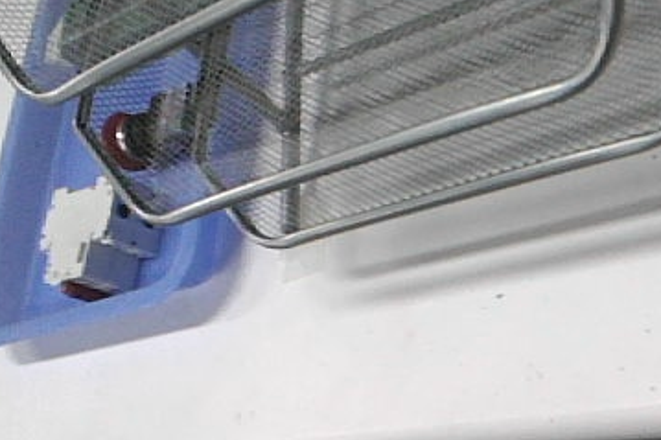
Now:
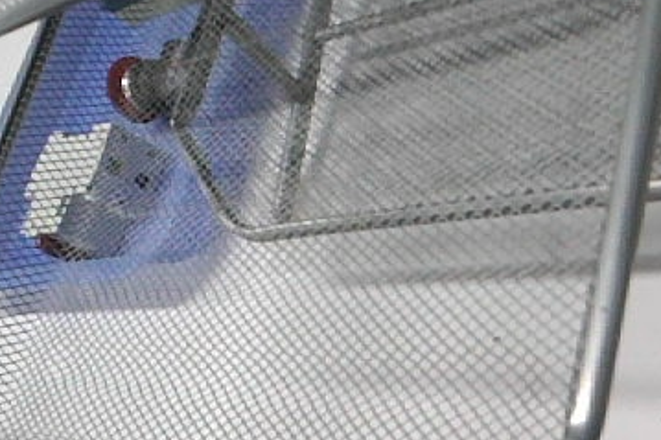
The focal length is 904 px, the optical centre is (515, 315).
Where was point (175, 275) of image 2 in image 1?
[197, 296]
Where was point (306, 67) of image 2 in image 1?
[290, 100]
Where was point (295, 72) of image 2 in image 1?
[281, 106]
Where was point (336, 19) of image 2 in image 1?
[308, 57]
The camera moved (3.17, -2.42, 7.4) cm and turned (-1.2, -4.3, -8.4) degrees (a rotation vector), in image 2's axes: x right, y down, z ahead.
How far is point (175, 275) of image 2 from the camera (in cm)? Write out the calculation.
In image 1: (197, 296)
Lens distortion: small
Corrected for the turn = (197, 296) rotated by (1.2, 4.3, 8.4) degrees = (278, 237)
Disparity in x = 278 - 175 = 103 px
Pixels from centre = 278 - 515 = -237 px
Depth = (focal length * move right - pixels from centre * move ahead) / disparity = (904 * 3.17 - (-237) * 7.4) / 103 = (2865.68 - (-1753.8)) / 103 = 4619.48 / 103 = 44.8 cm
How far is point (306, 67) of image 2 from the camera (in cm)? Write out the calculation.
In image 1: (290, 100)
Lens distortion: small
Corrected for the turn = (290, 100) rotated by (1.2, 4.3, 8.4) degrees = (394, 58)
Disparity in x = 394 - 306 = 88 px
Pixels from centre = 394 - 515 = -121 px
Depth = (focal length * move right - pixels from centre * move ahead) / disparity = (904 * 3.17 - (-121) * 7.4) / 88 = (2865.68 - (-895.4)) / 88 = 3761.08 / 88 = 42.7 cm
